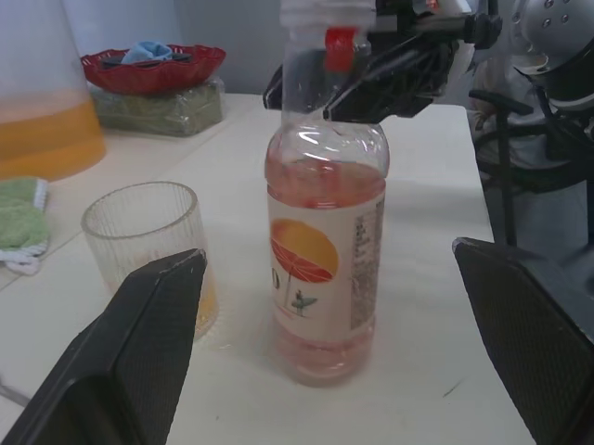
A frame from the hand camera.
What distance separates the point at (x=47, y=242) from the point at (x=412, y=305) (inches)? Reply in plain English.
The vector from the point at (x=47, y=242) to the point at (x=412, y=305) has a length of 13.4 in.
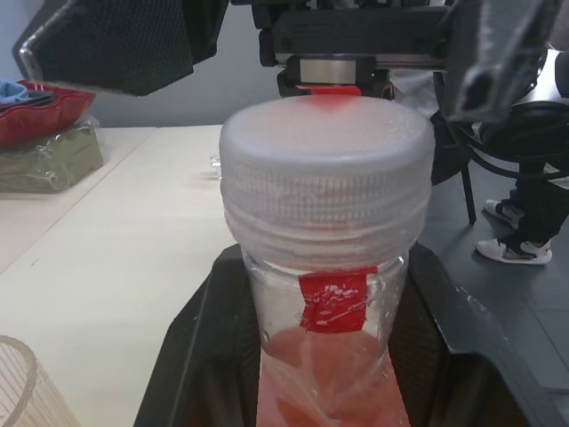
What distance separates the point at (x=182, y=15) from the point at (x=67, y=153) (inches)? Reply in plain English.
The vector from the point at (x=182, y=15) to the point at (x=67, y=153) has a length of 17.8 in.
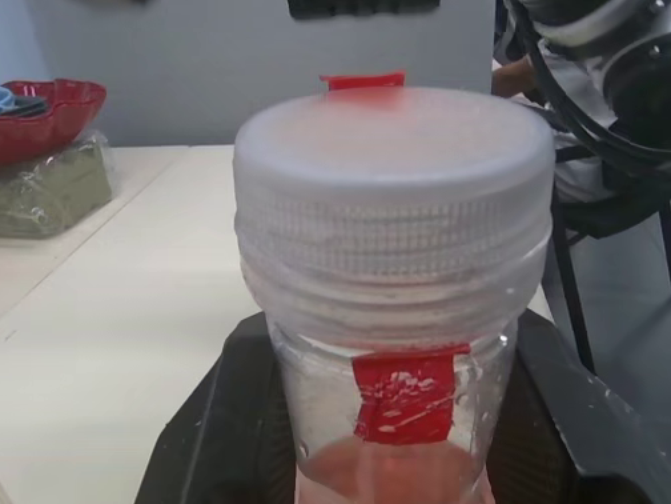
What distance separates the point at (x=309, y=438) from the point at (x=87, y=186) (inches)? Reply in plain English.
The vector from the point at (x=309, y=438) to the point at (x=87, y=186) has a length of 20.4 in.
